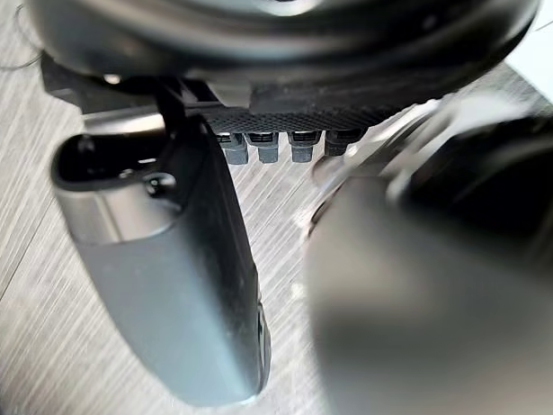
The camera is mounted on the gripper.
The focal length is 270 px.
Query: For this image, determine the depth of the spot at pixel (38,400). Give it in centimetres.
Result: 77.5
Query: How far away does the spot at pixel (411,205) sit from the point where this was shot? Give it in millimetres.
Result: 138
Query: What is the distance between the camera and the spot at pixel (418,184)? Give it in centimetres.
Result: 15.0
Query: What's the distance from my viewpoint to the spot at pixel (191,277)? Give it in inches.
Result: 2.2
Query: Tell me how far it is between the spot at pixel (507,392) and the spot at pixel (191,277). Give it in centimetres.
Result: 8.0
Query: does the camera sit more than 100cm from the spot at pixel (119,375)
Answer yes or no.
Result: No
